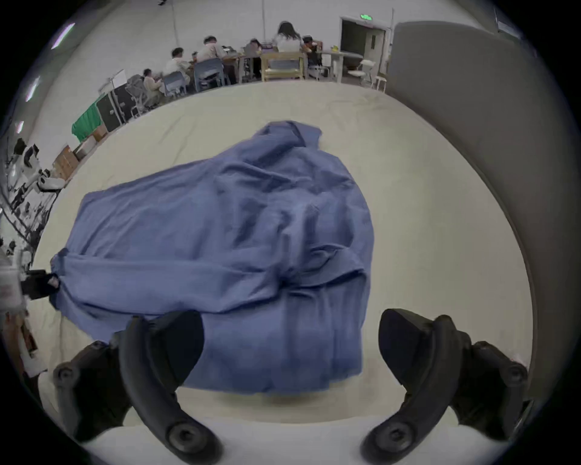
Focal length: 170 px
Operator: How far away does the spot at column 173, row 229 sit from the point where this was shot, in cm? Round it.
Robot: 18cm or so.
Operator: Under 30cm from the camera, the spot at column 400, row 233? Return a boolean.
Robot: True
Operator: How much distance separates the camera from the spot at column 285, row 152, in cm? Round it.
Robot: About 26cm.
